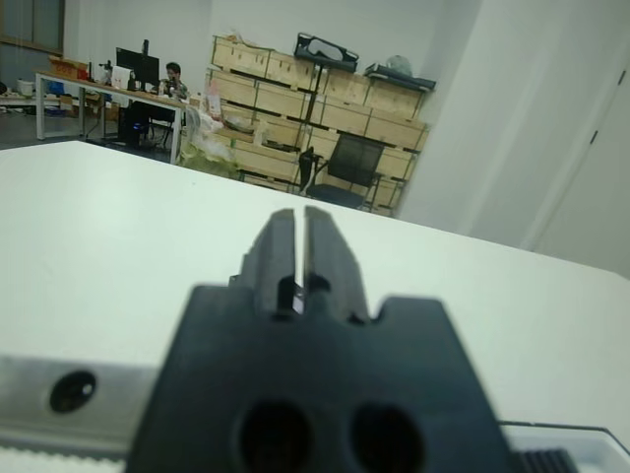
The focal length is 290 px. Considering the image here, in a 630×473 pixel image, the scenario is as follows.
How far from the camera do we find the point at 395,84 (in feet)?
9.208

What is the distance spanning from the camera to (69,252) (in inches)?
10.62

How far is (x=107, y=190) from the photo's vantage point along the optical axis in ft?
1.407

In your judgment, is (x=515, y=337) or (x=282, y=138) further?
(x=282, y=138)

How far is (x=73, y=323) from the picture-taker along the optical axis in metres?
0.198

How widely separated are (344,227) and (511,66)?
2.714 meters

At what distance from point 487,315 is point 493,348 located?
2.93 inches

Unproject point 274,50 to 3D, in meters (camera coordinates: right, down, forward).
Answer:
(-0.221, -1.767, 2.745)

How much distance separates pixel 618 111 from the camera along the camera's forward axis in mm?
2187

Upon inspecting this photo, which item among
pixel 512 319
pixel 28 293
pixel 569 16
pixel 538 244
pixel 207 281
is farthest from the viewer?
pixel 538 244

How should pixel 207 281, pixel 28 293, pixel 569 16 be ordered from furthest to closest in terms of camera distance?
1. pixel 569 16
2. pixel 207 281
3. pixel 28 293

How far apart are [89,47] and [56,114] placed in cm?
94.8

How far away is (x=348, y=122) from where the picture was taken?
2779 millimetres

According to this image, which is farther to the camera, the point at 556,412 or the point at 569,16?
the point at 569,16

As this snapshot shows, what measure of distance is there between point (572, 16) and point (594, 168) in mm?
1198

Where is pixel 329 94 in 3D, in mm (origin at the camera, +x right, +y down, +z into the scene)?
(314, -1420, 2876)

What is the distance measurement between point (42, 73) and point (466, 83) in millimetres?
3826

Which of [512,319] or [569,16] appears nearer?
[512,319]

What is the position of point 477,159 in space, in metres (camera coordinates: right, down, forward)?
(1.592, -0.692, 2.560)

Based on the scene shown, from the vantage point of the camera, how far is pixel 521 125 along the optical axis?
7.906 feet

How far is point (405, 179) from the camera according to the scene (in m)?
2.973

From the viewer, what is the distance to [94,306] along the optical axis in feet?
0.712

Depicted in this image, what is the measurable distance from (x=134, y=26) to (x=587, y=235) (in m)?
5.093
